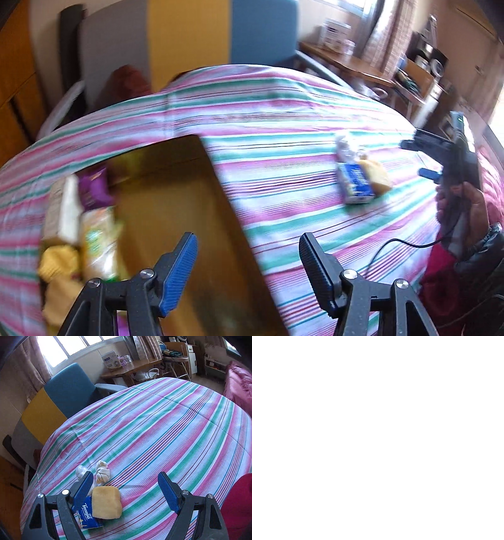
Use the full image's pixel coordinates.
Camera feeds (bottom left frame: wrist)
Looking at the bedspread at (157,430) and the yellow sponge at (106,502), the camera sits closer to the yellow sponge.
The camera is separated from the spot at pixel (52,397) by 57.9 cm.
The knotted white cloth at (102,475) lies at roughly 20.3 cm from the camera.
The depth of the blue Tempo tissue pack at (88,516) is 15.1 cm.
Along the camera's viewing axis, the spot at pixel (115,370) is 78.9 cm out.
